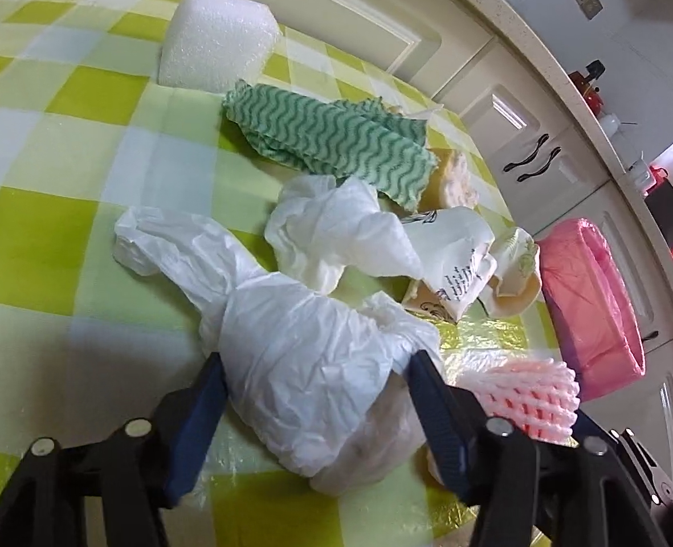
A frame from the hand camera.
Camera-to-point at x=56, y=130 range?
Options: 3.8 centimeters | 7.1 centimeters | 13.2 centimeters | 2.1 centimeters
-> 13.2 centimeters
Between the point at x=566, y=423 and the point at x=586, y=427, which is at greater depth?
Options: the point at x=566, y=423 | the point at x=586, y=427
-> the point at x=586, y=427
Quick sanity check: the point at x=38, y=352 more than 5 centimeters out from the camera?
Options: No | Yes
-> Yes
So how far away from us is the point at x=395, y=541 in this picture?
Options: 24.1 centimeters | 13.4 centimeters
-> 13.4 centimeters
Which of these two is further from the camera: the point at x=545, y=249, the point at x=76, y=69?
Options: the point at x=545, y=249 | the point at x=76, y=69
-> the point at x=545, y=249
Taking depth into account, what's the distance between the point at x=586, y=427 and the point at x=56, y=130?
Options: 36.7 centimeters | 55.6 centimeters
-> 36.7 centimeters
